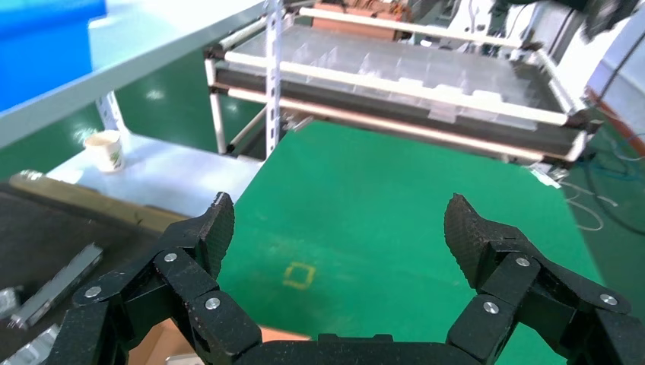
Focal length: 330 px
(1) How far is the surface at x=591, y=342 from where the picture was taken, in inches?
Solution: 3.5
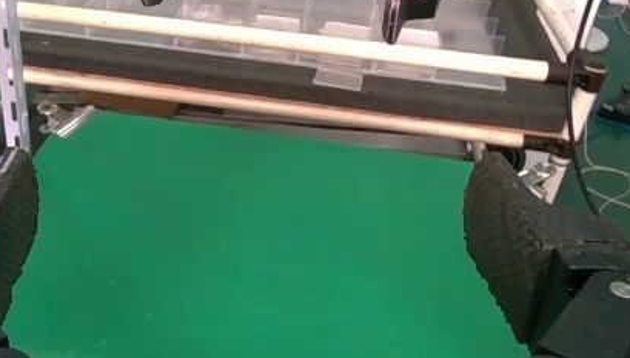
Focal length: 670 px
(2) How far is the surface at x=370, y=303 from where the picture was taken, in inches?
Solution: 25.4
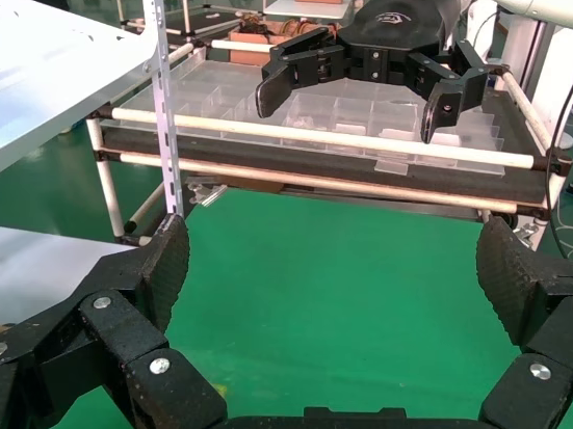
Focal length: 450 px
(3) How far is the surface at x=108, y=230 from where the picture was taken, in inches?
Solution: 78.5
